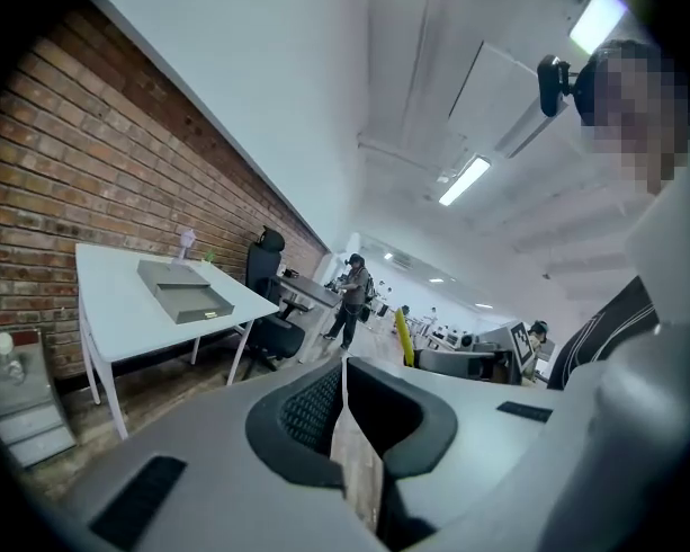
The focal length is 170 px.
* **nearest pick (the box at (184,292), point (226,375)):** box at (184,292)
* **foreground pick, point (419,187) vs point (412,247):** point (419,187)
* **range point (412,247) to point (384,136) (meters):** 2.34
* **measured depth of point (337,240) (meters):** 3.39
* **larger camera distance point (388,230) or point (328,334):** point (388,230)
